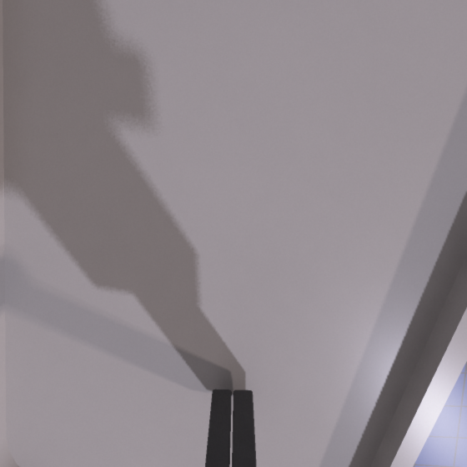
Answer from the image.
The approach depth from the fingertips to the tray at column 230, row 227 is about 1 cm.
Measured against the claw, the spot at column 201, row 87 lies left.
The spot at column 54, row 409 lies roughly 9 cm from the fingertips.
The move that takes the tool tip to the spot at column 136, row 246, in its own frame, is 4 cm to the left, 6 cm up and 1 cm forward.
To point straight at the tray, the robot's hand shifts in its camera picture up.
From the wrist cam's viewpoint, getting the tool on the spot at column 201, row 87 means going up.
